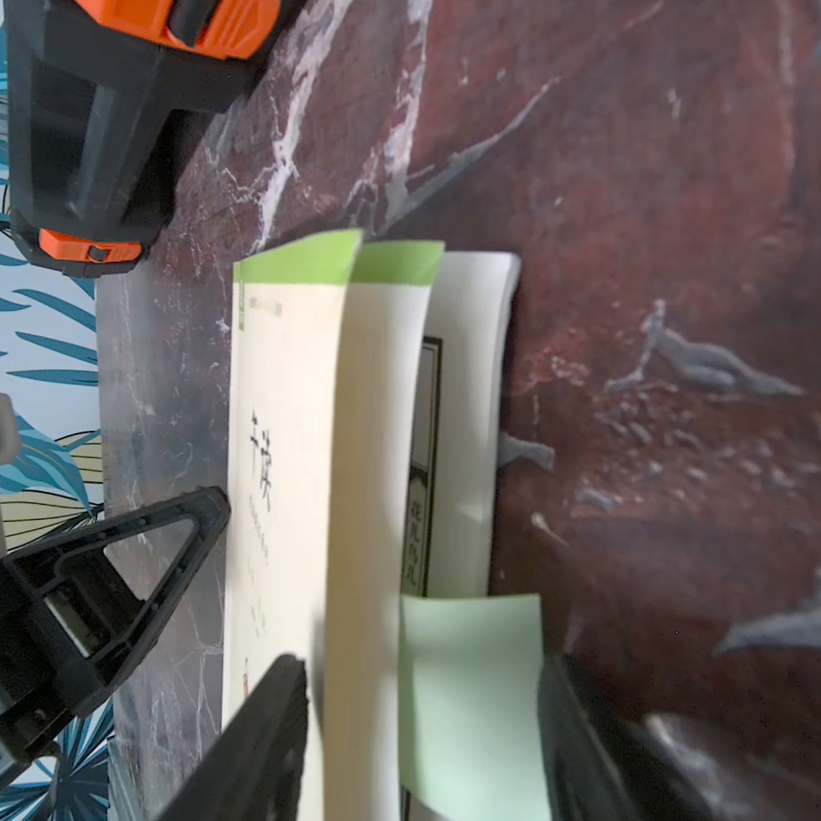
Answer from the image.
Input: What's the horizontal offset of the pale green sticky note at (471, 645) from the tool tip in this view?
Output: 9 millimeters right.
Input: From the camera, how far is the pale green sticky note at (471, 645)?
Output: 101 millimeters.
